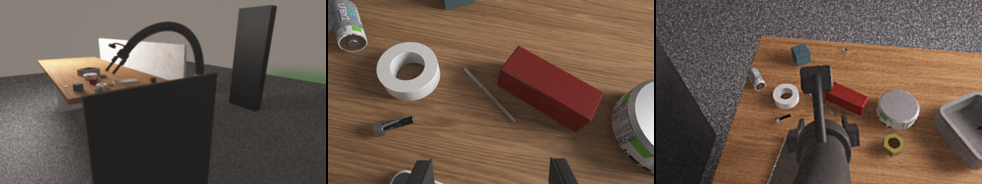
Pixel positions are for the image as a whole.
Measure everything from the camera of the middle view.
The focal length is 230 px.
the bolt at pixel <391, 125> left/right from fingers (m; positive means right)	-0.087
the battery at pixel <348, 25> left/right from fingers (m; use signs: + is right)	-0.139
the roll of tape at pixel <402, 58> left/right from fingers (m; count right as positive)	-0.088
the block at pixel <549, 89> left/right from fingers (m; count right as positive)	0.052
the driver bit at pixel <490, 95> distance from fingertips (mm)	99
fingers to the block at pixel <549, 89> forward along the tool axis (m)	0.075
